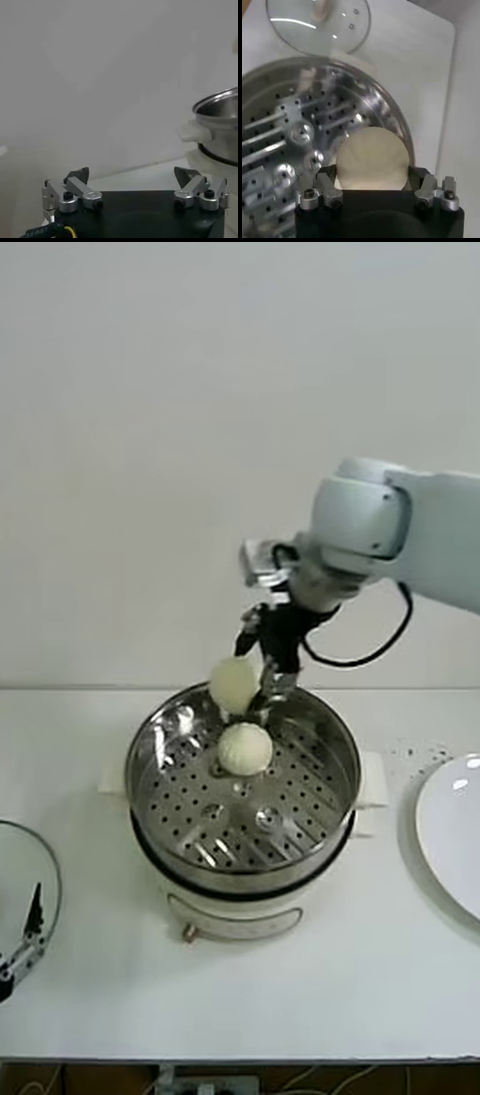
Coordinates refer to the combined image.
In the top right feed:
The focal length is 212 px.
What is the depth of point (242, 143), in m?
0.329
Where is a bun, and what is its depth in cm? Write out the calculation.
Location: (372, 158)
Opposite edges: (336, 158), (409, 158)
Size in the image = 409 - 336 = 73 px
Actual size ≈ 7.8 cm
Distance from the camera = focal length * actual size / size in the image = 212 * 7.8 / 73 = 22.7 cm
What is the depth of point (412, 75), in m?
0.624
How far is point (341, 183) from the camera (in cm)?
22.7
